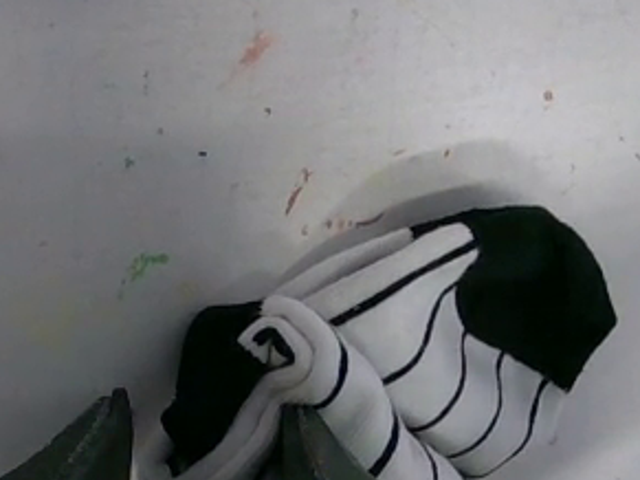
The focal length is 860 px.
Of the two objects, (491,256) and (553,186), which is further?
(553,186)

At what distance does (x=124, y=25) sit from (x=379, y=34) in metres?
0.048

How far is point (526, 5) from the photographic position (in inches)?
6.80

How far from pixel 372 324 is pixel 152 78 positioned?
0.200ft

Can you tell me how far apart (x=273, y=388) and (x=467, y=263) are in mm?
50

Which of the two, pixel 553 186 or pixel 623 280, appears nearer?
pixel 553 186

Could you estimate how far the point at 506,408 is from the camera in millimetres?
191

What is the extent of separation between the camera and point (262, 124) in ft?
0.482

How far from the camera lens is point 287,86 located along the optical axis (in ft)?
0.482

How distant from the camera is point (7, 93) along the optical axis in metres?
0.120

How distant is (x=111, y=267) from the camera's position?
0.457 feet

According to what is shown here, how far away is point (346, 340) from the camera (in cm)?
15.8

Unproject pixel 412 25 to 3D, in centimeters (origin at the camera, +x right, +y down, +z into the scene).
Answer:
(1.6, -3.8, 15.8)

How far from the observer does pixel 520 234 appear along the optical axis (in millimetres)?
175

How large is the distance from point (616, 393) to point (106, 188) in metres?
0.171

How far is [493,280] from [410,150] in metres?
0.031

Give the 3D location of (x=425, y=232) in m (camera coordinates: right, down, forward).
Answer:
(0.020, -0.001, 0.169)

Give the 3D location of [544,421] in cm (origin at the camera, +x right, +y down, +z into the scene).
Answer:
(5.2, 4.3, 20.3)

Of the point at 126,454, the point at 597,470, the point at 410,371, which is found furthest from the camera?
the point at 597,470

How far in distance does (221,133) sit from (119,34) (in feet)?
0.079

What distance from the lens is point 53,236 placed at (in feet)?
0.430

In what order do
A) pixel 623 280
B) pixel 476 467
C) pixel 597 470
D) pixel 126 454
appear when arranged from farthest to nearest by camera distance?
pixel 597 470, pixel 623 280, pixel 476 467, pixel 126 454

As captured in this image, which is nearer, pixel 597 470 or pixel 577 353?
pixel 577 353
